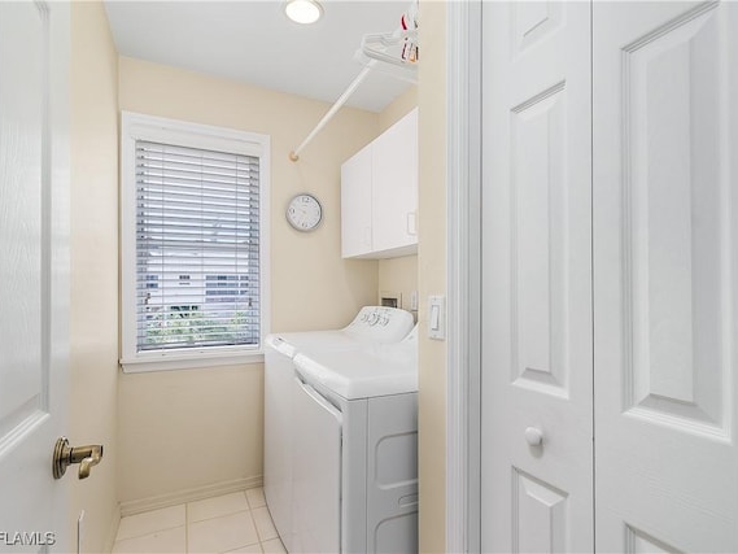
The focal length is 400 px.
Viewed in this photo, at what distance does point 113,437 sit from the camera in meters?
2.15

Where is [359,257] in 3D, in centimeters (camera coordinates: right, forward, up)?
(-6, 277, 13)

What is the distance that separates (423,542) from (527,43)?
136 cm

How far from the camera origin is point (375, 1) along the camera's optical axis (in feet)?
5.99

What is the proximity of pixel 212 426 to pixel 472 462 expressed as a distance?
1965 mm

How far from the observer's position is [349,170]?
2.68 meters

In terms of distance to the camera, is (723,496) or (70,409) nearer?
(723,496)

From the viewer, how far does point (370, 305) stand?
2.94 meters

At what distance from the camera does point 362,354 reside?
171 cm

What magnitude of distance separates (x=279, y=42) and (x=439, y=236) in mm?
1688

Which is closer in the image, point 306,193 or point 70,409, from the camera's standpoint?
point 70,409

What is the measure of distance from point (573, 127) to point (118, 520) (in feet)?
9.13

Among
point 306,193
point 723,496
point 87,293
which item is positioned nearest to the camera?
point 723,496

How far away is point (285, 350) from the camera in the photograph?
79.3 inches

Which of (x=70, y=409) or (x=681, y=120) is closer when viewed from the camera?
(x=681, y=120)

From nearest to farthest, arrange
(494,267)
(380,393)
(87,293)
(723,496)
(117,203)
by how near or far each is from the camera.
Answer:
(723,496), (494,267), (380,393), (87,293), (117,203)

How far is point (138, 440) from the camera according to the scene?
92.1 inches

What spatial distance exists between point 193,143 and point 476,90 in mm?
1993

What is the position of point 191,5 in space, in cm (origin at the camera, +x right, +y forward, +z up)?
(-82, 190, 126)

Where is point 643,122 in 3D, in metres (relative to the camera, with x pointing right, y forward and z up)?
(0.48, 0.68, 0.27)

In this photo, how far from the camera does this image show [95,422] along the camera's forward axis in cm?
164

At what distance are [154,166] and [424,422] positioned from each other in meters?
2.18

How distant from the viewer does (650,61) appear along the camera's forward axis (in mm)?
674
